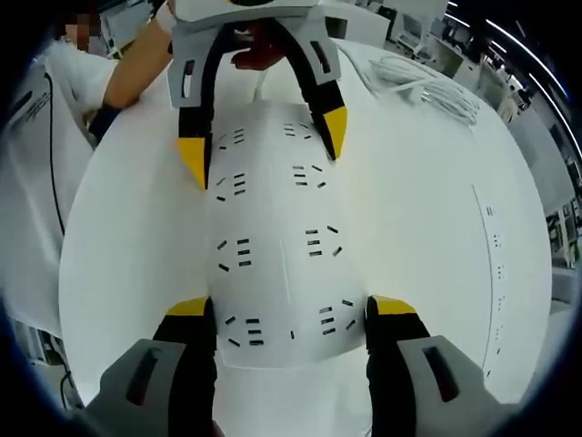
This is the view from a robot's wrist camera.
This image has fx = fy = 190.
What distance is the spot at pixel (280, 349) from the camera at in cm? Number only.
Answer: 8.6
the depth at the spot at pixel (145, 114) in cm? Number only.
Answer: 20.4
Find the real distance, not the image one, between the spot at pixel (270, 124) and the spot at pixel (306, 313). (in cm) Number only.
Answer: 13.2
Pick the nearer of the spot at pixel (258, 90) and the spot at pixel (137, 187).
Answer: spot at pixel (137, 187)
